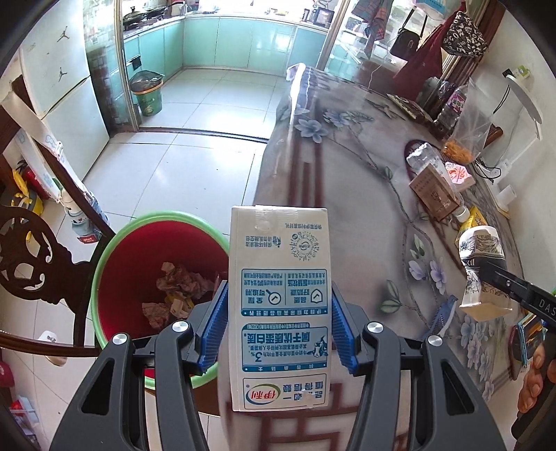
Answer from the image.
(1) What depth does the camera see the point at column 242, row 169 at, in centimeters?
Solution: 122.6 centimeters.
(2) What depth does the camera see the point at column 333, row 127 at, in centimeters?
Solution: 34.9 centimeters.
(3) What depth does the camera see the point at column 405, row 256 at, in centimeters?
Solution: 24.7 centimeters.
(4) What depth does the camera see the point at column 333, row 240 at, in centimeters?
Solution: 23.5 centimeters.
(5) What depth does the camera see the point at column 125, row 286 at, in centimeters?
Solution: 29.7 centimeters.
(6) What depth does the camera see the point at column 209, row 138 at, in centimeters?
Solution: 131.0 centimeters.
